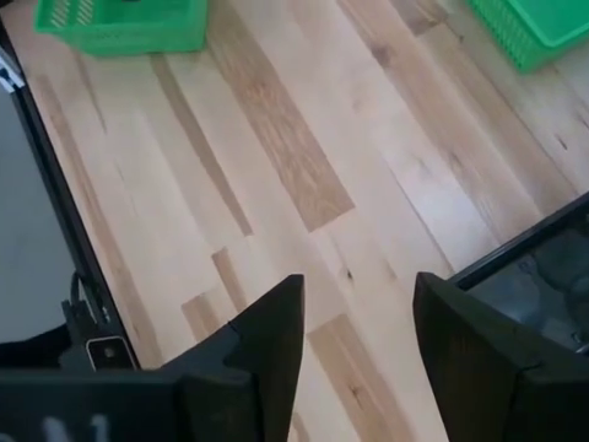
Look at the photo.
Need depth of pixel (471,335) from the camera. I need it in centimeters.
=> 7.1
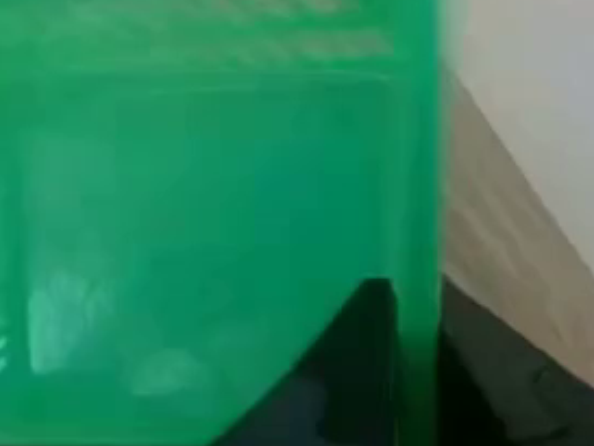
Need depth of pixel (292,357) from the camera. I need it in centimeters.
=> 15.6
